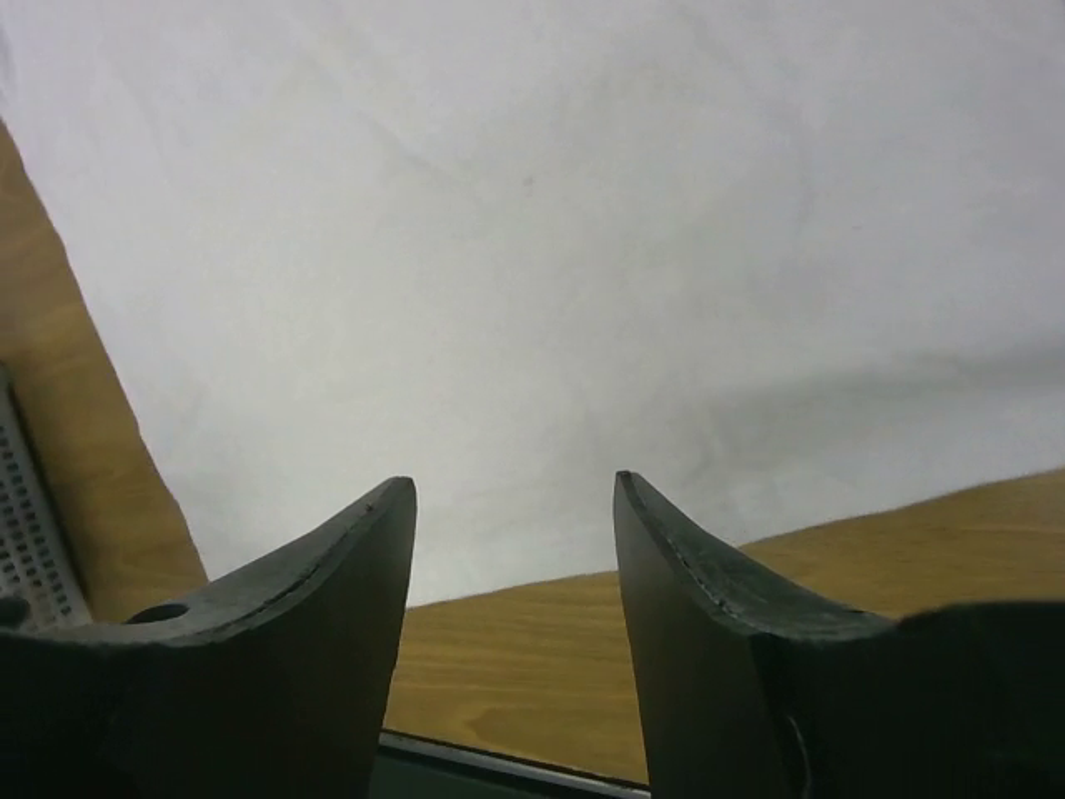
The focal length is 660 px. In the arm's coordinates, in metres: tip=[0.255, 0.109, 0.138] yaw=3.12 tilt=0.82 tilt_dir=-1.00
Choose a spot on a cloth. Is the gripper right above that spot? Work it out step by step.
Cloth: pixel (501, 250)
Where the gripper would land: (678, 395)
Offset right in the picture ≈ -0.074 m
Offset up in the picture ≈ 0.053 m
Picture right, in the arm's axes = (cos(yaw), sin(yaw)) = (cos(3.12), sin(3.12)) = (-1.000, 0.022)
Picture up, in the arm's axes = (-sin(yaw), cos(yaw)) = (-0.022, -1.000)
Move = offset right × picture right + offset up × picture up = -0.074 × (-1.000, 0.022) + 0.053 × (-0.022, -1.000) = (0.073, -0.055) m
Target = tip + move = (0.255, 0.109) + (0.073, -0.055) = (0.328, 0.054) m
Length of the move = √(0.073² + (-0.055)²) = 0.091 m
Lined up (within 0.02 m)? 0.091 ≥ 0.02, so no
